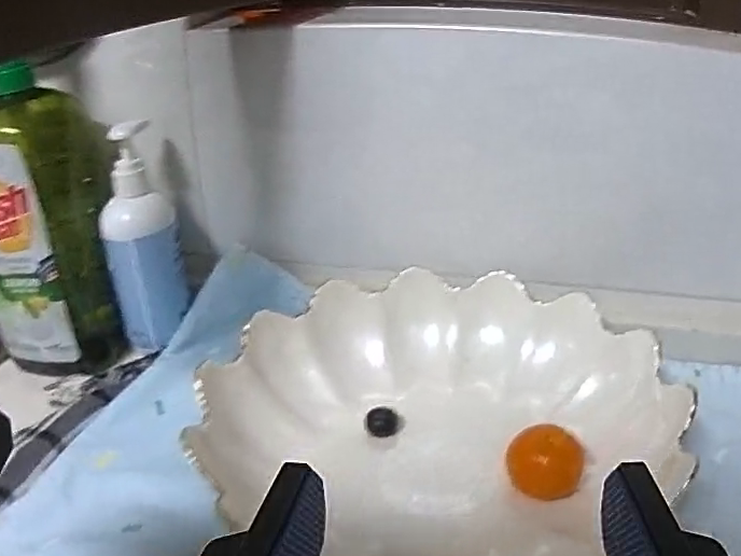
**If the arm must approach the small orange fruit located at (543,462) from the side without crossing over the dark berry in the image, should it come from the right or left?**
right

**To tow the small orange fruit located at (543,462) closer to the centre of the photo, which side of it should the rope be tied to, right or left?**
left

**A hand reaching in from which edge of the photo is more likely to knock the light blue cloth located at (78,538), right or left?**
left

